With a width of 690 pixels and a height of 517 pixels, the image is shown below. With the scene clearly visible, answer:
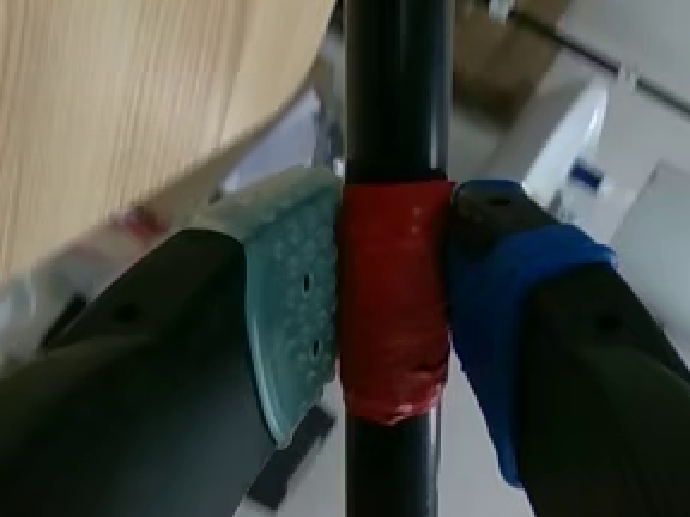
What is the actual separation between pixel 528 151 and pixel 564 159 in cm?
22.9

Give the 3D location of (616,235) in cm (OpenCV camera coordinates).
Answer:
(69.6, -5.7, 234.9)

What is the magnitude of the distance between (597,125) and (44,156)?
2077 millimetres

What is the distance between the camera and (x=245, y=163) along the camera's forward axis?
1.995m

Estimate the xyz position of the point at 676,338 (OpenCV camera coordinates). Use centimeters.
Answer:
(82.8, 20.4, 228.5)

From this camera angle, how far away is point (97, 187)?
1.269 feet

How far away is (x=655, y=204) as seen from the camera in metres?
2.343

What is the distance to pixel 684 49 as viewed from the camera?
218.8 cm

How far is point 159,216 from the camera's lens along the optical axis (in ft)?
6.333

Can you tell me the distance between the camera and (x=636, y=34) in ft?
7.455

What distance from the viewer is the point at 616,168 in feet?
7.839

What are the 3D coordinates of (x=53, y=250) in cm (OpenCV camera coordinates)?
(-11.3, -0.4, 38.8)

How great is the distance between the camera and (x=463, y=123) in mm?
2188

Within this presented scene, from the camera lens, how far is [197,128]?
0.432 meters
